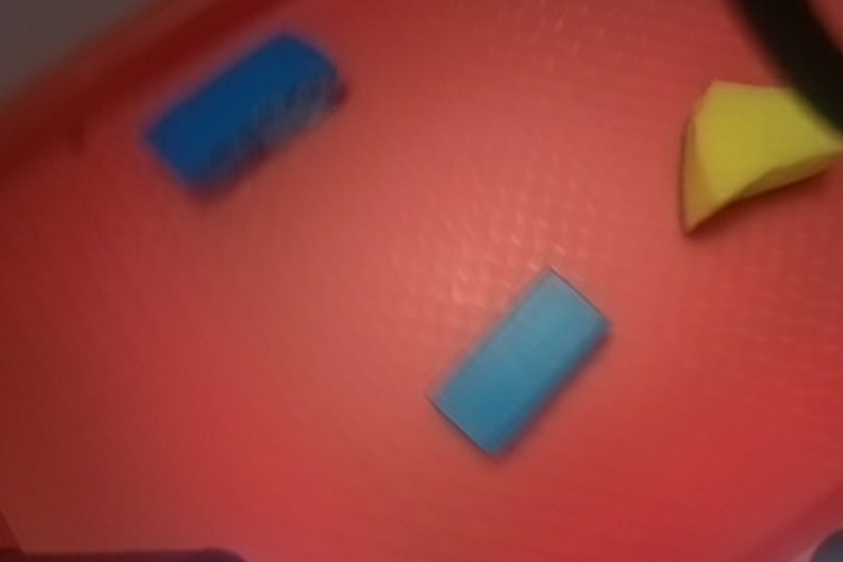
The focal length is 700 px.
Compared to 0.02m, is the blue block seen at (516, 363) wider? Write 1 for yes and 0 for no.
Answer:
1
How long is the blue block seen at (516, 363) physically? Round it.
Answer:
approximately 6cm
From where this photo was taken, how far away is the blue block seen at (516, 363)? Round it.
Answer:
approximately 24cm
